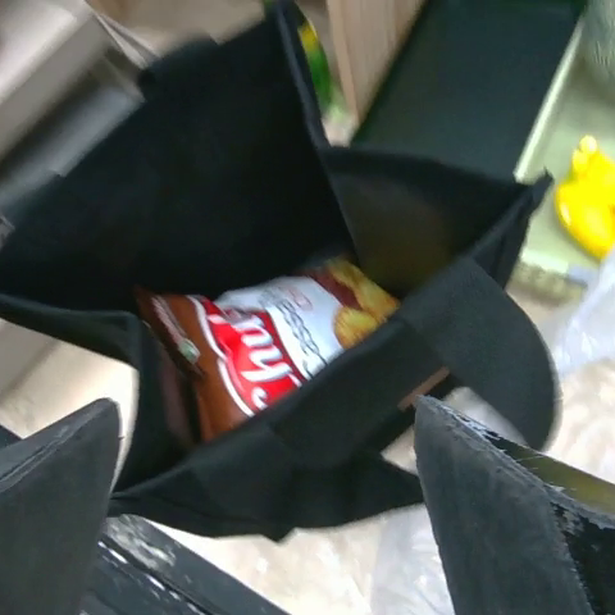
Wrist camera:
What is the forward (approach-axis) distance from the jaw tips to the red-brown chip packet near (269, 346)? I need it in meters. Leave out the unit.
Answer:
0.164
